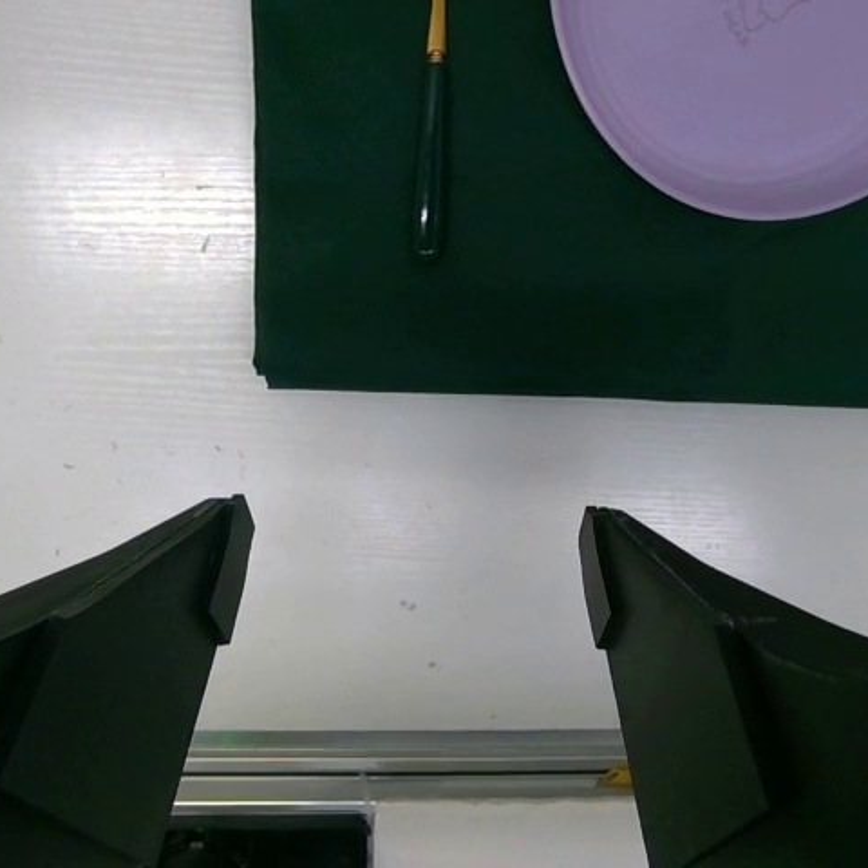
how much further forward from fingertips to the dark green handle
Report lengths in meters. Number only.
0.220
